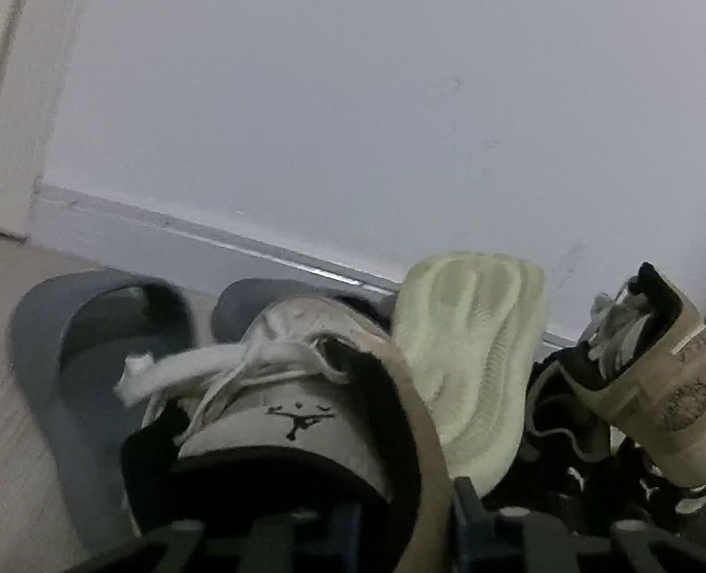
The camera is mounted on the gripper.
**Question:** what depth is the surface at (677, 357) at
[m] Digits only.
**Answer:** 0.237

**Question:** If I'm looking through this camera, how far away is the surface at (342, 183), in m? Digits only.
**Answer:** 0.460

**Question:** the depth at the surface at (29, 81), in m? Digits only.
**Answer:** 0.385

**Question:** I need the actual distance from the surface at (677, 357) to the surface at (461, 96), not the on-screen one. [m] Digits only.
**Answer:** 0.292

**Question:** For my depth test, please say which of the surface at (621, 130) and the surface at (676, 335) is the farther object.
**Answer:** surface at (621, 130)

